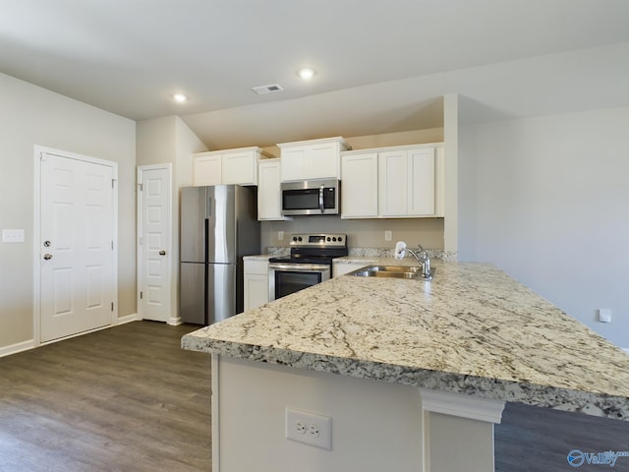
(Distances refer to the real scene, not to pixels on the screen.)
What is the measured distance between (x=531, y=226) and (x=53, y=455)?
4.42 metres

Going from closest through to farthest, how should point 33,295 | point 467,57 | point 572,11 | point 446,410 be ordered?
point 446,410
point 572,11
point 467,57
point 33,295

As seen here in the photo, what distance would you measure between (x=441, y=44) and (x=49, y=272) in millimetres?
4465

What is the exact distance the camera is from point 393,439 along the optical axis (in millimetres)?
721

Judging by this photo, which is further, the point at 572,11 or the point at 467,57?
the point at 467,57

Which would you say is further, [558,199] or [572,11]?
[558,199]

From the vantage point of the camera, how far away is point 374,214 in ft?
12.1

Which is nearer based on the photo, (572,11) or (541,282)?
(572,11)

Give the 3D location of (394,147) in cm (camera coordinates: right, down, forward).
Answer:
(90, -99, 359)

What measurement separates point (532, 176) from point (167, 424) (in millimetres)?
4109

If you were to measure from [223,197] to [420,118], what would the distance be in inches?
101

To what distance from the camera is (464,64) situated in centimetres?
294

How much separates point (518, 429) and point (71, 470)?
249 cm

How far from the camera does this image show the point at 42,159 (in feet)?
11.1

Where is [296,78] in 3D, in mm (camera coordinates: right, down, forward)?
(-183, -1588, 3213)

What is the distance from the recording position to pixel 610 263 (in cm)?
327

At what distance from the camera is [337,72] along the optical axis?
3.09 metres

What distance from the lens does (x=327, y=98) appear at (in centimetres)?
362

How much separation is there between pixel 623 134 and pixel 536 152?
2.49 feet

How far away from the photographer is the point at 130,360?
2980 mm

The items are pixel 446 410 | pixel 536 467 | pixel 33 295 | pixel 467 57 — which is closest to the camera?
pixel 446 410

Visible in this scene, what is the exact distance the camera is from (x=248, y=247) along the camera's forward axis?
419 centimetres

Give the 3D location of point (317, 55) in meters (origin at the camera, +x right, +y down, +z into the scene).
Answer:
(0.03, -1.59, 2.81)
